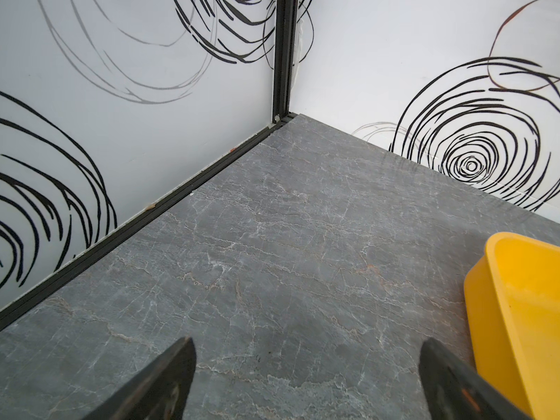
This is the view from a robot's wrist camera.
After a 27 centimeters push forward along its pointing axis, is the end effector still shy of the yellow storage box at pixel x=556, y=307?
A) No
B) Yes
A

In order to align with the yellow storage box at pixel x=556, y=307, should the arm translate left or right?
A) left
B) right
B

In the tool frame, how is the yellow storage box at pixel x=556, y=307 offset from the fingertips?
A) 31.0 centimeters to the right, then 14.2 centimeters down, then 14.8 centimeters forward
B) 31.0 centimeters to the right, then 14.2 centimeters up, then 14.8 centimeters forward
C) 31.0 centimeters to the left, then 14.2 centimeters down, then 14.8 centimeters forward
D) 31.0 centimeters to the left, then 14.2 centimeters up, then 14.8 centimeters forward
A

